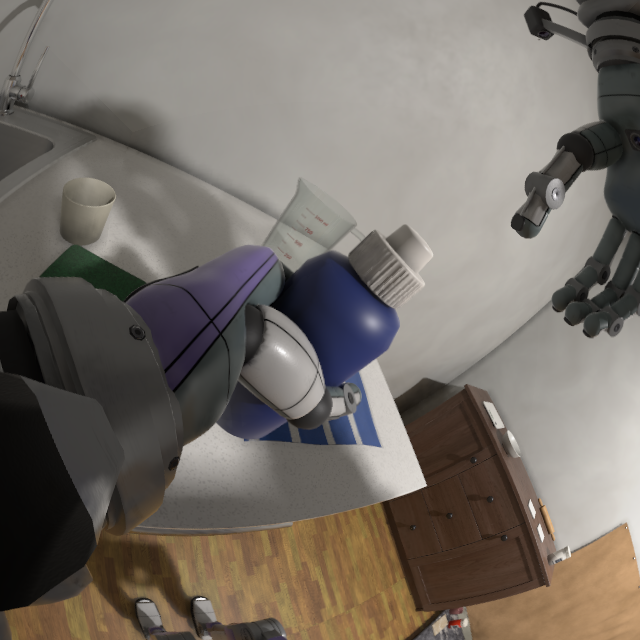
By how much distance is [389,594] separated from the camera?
94.1 centimetres

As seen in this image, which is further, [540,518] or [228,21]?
[540,518]

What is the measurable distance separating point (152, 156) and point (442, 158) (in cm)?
70.8

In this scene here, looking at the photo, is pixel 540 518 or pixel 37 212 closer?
pixel 37 212

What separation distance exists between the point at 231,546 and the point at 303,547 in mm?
347

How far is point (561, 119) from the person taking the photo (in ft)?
1.644

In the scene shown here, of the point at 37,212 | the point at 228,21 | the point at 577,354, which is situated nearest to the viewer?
the point at 37,212

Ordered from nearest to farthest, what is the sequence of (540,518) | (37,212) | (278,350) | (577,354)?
(278,350)
(37,212)
(540,518)
(577,354)

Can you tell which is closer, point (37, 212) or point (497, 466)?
point (37, 212)

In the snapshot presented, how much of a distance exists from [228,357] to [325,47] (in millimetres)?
629

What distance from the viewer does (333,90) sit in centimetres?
44.3

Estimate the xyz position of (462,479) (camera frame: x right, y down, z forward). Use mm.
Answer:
(718, 804, 1112)

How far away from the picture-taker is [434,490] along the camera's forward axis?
119.8 cm

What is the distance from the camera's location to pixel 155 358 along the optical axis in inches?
2.12

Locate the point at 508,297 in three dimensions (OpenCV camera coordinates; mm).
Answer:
(950, -113, 1175)

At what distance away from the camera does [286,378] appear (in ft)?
0.308

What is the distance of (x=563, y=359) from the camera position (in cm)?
119.3

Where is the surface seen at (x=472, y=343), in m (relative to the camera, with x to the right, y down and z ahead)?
(0.873, 0.134, 1.423)

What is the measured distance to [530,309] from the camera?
134.4 centimetres

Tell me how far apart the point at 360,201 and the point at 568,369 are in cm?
155.7

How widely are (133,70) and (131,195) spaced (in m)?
0.307

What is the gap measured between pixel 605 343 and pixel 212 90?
6.702ft

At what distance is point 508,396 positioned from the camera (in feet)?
4.629
